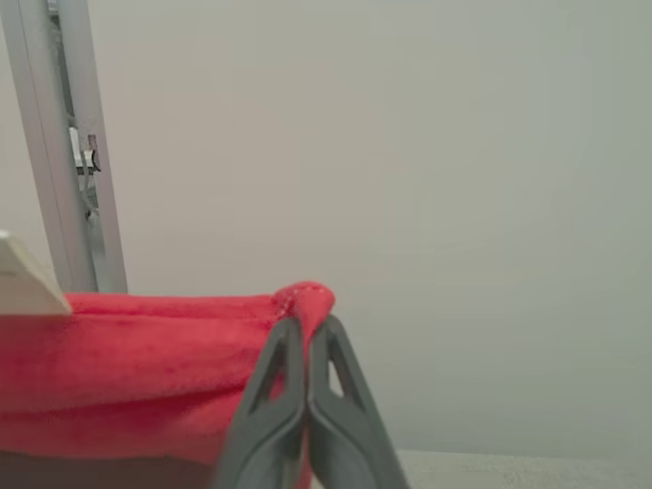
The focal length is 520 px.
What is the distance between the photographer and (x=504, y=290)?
1.679 feet

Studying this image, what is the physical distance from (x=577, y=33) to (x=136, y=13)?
364 mm

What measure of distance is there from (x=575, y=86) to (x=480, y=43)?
0.283ft

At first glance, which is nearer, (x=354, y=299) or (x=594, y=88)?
(x=594, y=88)

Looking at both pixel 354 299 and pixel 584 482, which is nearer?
pixel 584 482

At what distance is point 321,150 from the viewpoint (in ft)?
1.578

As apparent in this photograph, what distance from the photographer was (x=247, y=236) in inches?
20.22

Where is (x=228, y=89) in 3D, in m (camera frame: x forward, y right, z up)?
(0.470, -0.088, 0.136)

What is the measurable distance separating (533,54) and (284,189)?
9.35 inches

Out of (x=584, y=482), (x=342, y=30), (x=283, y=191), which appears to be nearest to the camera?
(x=584, y=482)

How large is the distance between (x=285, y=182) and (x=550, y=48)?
24.7 centimetres

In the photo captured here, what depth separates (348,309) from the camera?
0.530m

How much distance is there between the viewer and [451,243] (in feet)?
1.642

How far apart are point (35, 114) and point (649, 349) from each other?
63.0cm

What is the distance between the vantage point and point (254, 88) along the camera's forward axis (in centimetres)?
46.8

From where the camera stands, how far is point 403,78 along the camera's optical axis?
0.458 m

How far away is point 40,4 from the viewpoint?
45.3 cm

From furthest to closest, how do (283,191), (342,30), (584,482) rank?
1. (283,191)
2. (342,30)
3. (584,482)

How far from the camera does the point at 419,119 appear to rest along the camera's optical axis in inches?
18.38

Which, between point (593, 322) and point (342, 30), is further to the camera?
point (593, 322)

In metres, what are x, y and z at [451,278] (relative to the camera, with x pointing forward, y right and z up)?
(0.512, 0.120, -0.034)

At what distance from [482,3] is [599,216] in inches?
8.29

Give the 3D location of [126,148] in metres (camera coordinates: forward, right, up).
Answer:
(0.493, -0.189, 0.090)
